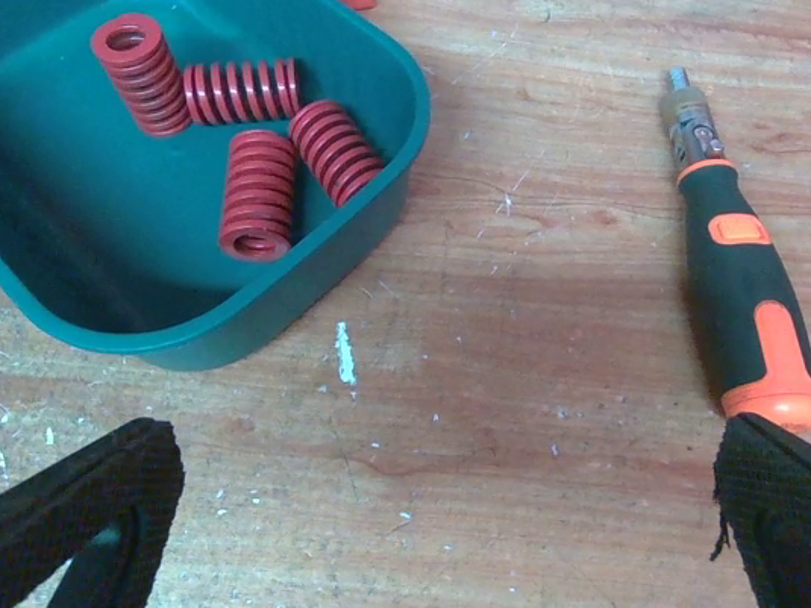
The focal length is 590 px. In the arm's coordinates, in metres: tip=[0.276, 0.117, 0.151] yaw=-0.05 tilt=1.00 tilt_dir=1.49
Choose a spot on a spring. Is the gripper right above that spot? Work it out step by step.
Spring: pixel (261, 194)
Spot straight below the gripper: (435, 521)
Gap right in the picture ≈ -0.074 m
Gap up in the picture ≈ 0.120 m
Picture right, in the arm's axes = (cos(yaw), sin(yaw)) = (cos(-0.05), sin(-0.05)) = (0.999, -0.050)
Picture up, in the arm's axes = (-sin(yaw), cos(yaw)) = (0.050, 0.999)
Move = gap right × picture right + gap up × picture up = -0.074 × (0.999, -0.050) + 0.120 × (0.050, 0.999) = (-0.068, 0.124) m
Goal = tip + move = (0.276, 0.117) + (-0.068, 0.124) = (0.208, 0.241) m
Distance to move = √((-0.068)² + 0.124²) = 0.141 m
Lined up (within 0.02 m)? 0.141 ≥ 0.02, so no
